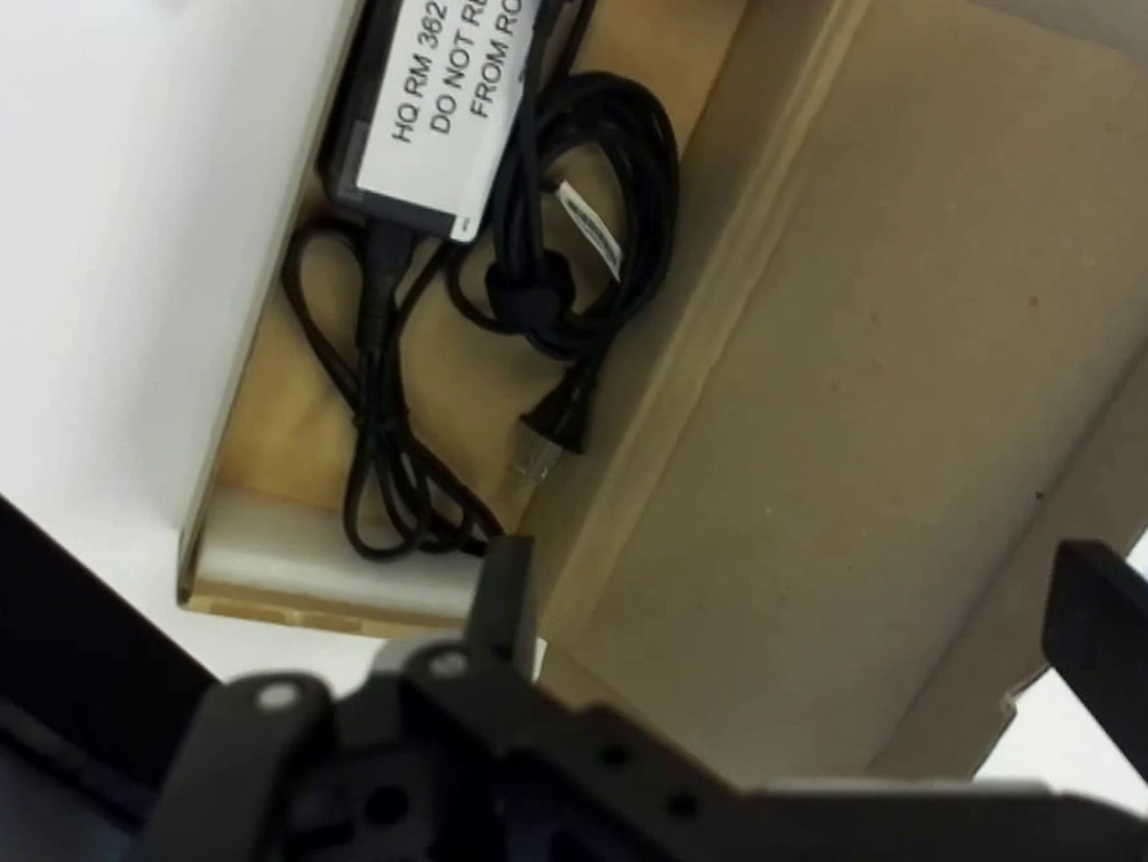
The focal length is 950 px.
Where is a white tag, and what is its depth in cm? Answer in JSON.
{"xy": [445, 110], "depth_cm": 24.7}
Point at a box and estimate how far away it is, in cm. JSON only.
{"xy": [1026, 211], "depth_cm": 26.0}
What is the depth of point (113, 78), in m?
0.257
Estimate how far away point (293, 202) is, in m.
0.253
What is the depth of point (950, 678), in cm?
27.1
